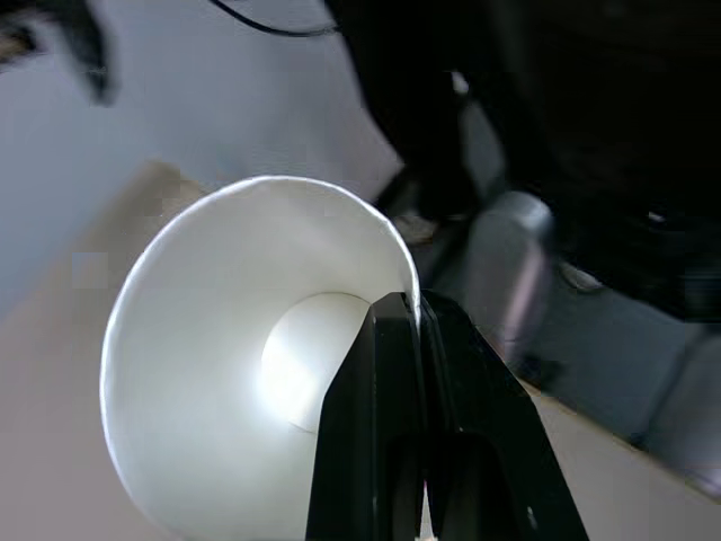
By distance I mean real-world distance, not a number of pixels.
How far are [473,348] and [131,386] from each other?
0.240ft

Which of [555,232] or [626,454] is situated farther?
[555,232]

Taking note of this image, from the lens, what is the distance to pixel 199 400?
0.395 ft

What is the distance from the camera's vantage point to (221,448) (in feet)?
0.384

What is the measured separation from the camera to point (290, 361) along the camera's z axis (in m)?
0.150

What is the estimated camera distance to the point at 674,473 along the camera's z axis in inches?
9.43

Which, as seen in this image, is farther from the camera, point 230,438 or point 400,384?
point 230,438

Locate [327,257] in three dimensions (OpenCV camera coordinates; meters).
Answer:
(-0.010, -0.005, 0.129)

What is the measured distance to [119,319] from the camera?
3.64 inches

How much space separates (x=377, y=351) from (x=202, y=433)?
0.068 m

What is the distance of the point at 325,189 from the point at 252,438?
0.269 feet

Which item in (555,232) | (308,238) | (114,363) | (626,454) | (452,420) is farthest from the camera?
(555,232)

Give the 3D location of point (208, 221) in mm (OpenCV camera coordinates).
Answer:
(-34, -12, 98)

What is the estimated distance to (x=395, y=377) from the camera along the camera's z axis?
0.217ft

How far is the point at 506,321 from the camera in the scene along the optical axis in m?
0.501

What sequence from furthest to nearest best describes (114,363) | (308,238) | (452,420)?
1. (308,238)
2. (114,363)
3. (452,420)

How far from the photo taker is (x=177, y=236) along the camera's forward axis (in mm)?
95

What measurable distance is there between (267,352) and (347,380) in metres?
0.089

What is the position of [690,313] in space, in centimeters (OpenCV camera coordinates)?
(28.1, 3.4, 37.4)

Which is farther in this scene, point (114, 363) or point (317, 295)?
point (317, 295)

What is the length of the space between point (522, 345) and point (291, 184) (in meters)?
0.518

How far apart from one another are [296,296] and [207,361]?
0.116 feet

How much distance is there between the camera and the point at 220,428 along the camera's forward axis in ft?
0.400
